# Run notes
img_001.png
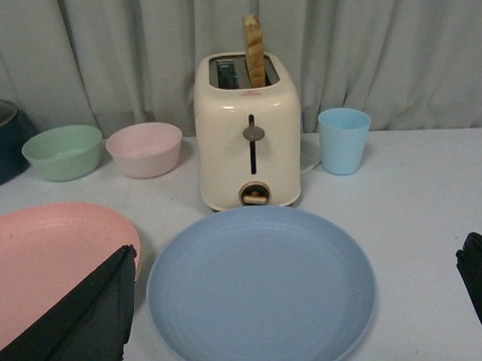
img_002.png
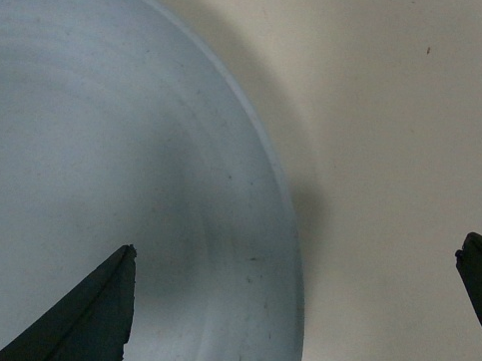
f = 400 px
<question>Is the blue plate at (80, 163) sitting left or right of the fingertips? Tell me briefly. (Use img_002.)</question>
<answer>It's left for the blue plate at (80, 163).</answer>
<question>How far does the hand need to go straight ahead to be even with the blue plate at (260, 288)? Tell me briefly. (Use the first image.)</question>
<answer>Looks like 21.3 cm.</answer>
